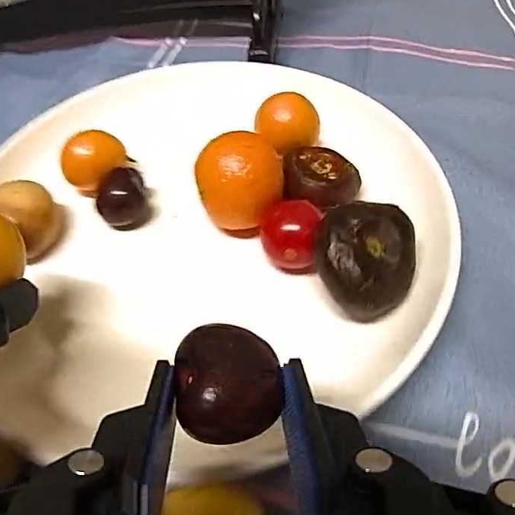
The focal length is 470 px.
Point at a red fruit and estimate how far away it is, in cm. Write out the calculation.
Location: (290, 222)
Edge pixels: (282, 268), (295, 199)
Size in pixels = √((295 - 282)² + (268 - 199)²) = 70 px
Real size ≈ 3.0 cm
Depth = focal length · real size / size in pixels = 470 · 3.0 / 70 = 20.1 cm
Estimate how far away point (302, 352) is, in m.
0.186
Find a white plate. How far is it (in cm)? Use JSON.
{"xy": [122, 297], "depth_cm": 21.6}
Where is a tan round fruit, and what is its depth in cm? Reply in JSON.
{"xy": [21, 201], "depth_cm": 21.7}
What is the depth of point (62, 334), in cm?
20.5
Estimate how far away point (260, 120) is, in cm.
24.6
